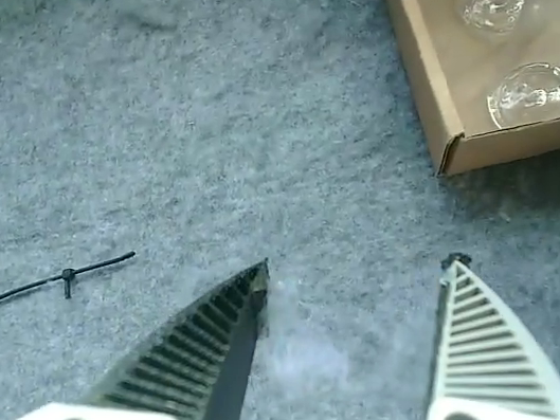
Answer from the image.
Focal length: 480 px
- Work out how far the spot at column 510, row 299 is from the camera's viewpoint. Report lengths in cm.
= 18.5
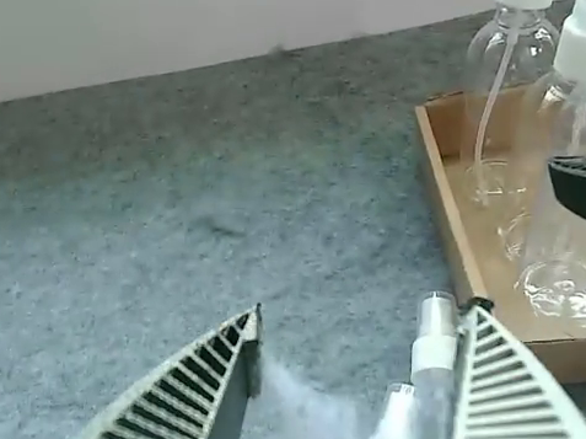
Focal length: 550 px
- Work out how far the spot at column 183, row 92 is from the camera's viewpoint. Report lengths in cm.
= 43.7
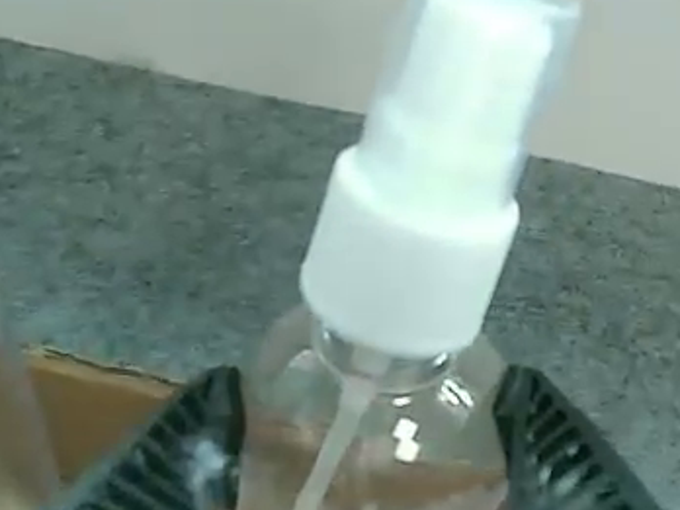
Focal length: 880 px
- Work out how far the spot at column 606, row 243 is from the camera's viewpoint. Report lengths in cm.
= 26.9
